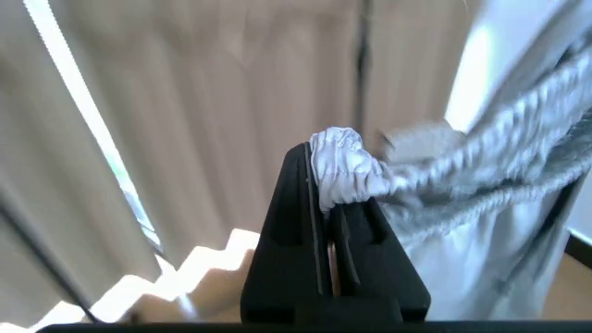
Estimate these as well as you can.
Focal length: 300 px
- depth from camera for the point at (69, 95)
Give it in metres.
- Approx. 0.677 metres.
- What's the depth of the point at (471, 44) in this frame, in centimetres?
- Approx. 116.8 centimetres.
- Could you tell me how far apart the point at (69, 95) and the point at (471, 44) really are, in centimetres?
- Approx. 133.6 centimetres.
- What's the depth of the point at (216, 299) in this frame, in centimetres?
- Approx. 103.8 centimetres.
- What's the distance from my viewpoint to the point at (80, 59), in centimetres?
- Approx. 65.0 centimetres.
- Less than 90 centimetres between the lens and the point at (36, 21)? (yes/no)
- Yes.
